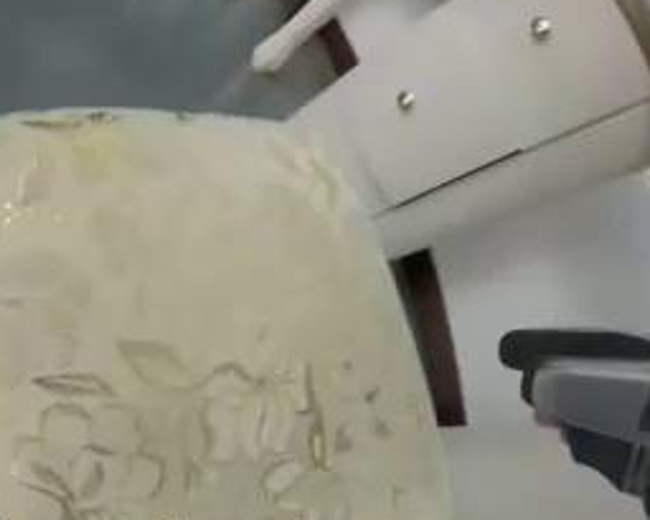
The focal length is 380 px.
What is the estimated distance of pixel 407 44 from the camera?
0.636 meters

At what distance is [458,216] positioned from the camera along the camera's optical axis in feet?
2.406

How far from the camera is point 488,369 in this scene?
1.098 m

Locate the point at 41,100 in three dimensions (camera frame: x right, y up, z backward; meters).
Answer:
(-0.430, 0.294, -0.511)

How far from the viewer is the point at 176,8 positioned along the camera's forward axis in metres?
0.876

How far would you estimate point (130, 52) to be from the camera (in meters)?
0.704

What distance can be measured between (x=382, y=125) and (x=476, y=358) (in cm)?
74.7

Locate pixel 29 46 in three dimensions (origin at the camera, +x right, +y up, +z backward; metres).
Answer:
(-0.469, 0.416, -0.523)

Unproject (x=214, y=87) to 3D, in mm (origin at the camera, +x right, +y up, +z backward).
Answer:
(-224, 401, -851)

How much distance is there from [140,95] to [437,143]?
20.83 inches

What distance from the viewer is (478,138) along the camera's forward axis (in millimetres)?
607

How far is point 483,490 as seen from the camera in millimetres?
660

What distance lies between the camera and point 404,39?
64.2 cm

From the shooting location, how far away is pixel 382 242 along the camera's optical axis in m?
0.799

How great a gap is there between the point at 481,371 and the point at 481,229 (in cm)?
38.5
